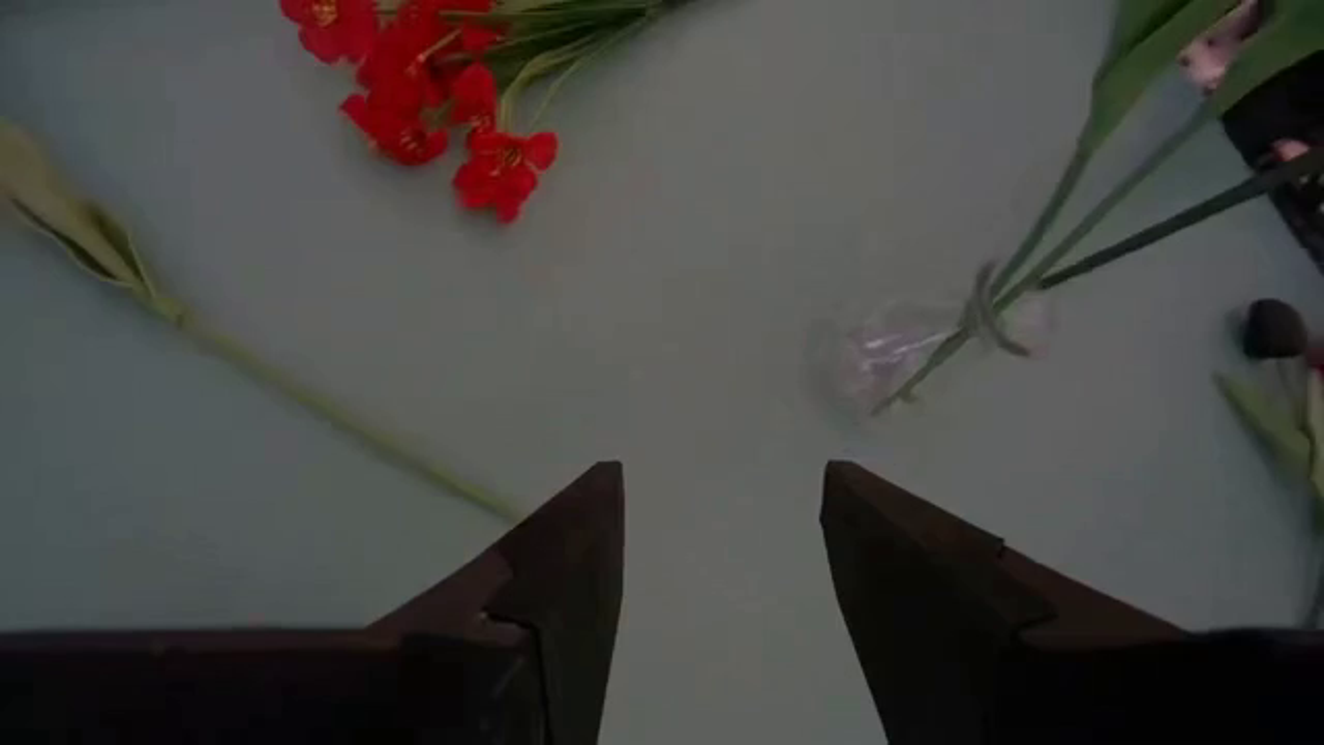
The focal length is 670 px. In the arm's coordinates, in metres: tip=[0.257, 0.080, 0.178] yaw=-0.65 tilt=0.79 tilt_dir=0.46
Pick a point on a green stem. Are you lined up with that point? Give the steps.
Green stem: at (218, 342)
Where the gripper would land if lowered vertically: (505, 566)
Error right in the picture ≈ -0.114 m
Error up in the picture ≈ 0.077 m
Picture right, in the arm's axes = (cos(yaw), sin(yaw)) = (cos(-0.65), sin(-0.65)) = (0.796, -0.605)
Picture up, in the arm's axes = (-sin(yaw), cos(yaw)) = (0.605, 0.796)
Move = error right · picture right + error up · picture up = -0.114 · (0.796, -0.605) + 0.077 · (0.605, 0.796) = (-0.044, 0.130) m
New position = tip + move = (0.257, 0.080) + (-0.044, 0.130) = (0.213, 0.210) m
Length of the move = √((-0.044)² + 0.130²) = 0.137 m
Lined up (within 0.02 m)? 0.137 ≥ 0.02, so no
